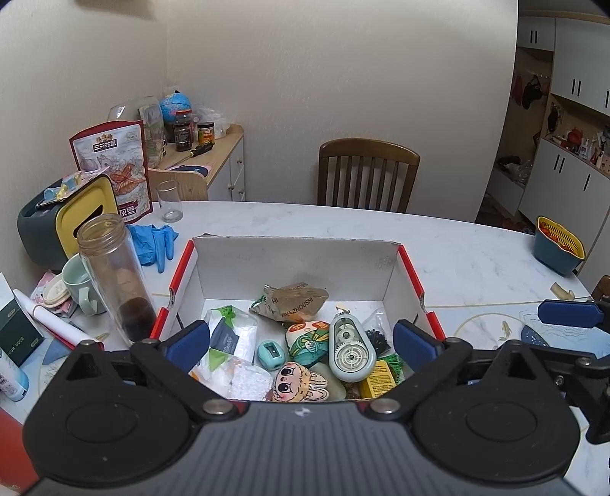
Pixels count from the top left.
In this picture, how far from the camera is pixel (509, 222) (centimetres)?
232.3
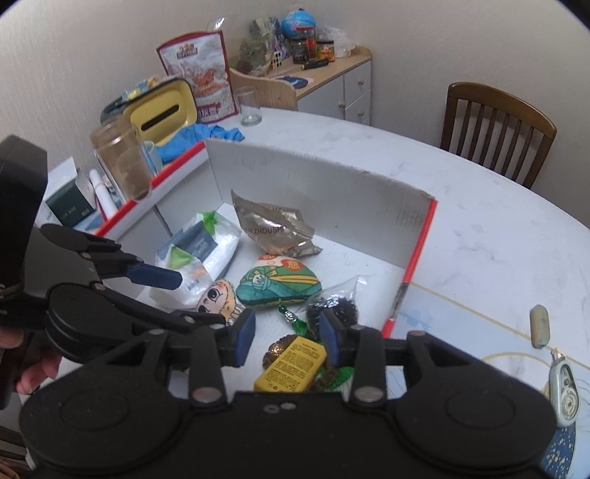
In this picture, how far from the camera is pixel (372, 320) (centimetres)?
26.2
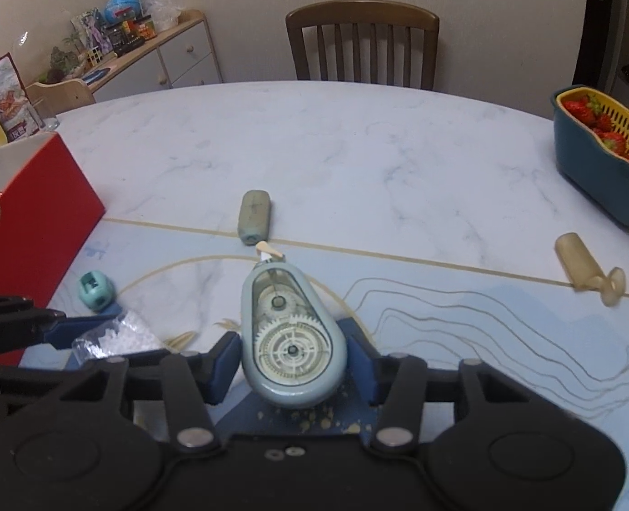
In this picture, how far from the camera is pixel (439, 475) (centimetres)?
4.5
